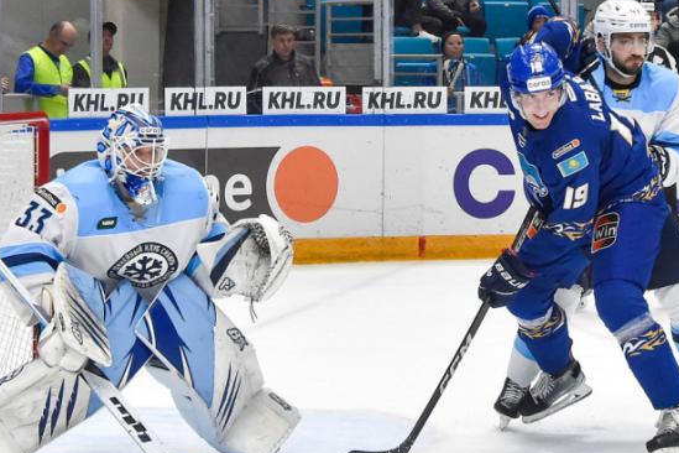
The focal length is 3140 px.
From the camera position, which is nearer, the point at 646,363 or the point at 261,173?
the point at 646,363

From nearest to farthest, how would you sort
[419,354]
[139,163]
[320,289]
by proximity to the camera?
[139,163] → [419,354] → [320,289]

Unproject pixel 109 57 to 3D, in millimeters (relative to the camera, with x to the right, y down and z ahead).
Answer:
(-1102, -809, 15053)

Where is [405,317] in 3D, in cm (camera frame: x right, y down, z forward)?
(26, 36, 1258)

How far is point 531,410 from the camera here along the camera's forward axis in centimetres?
863

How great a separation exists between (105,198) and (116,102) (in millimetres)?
7355

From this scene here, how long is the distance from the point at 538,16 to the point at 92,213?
678cm

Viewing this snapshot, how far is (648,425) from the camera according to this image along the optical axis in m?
8.75

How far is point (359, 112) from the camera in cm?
1557

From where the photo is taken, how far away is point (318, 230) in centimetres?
1555

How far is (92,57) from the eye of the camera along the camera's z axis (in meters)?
15.0

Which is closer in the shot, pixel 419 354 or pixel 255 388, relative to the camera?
pixel 255 388

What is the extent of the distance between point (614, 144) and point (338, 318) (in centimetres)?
481

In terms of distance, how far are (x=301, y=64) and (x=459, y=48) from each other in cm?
99

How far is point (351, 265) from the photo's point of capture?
15.4 metres

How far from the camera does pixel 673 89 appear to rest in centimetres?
920

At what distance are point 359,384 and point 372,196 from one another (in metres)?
5.65

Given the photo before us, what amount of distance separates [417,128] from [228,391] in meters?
7.89

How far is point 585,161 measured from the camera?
7.56m

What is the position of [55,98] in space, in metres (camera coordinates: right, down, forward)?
(-1.33, -0.60, 14.71)

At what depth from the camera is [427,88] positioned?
15.7 meters

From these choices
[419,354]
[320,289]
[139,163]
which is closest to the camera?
[139,163]

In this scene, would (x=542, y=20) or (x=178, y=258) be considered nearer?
(x=178, y=258)
